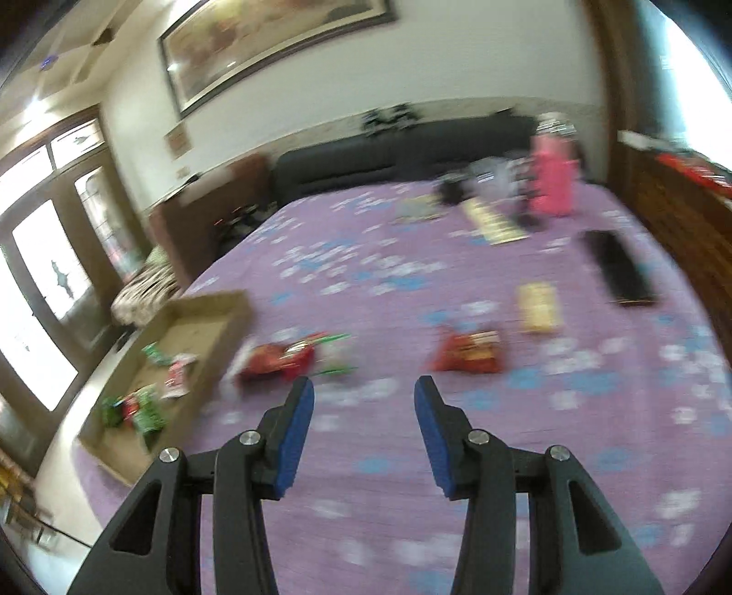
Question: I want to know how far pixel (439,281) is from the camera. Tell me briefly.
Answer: About 34.1 centimetres.

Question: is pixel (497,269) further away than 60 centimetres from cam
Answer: No

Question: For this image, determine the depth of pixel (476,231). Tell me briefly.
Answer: About 42.1 centimetres from the camera.

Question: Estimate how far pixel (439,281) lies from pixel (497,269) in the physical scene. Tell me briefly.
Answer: Roughly 8.0 centimetres in a straight line.

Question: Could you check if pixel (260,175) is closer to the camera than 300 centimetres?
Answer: Yes

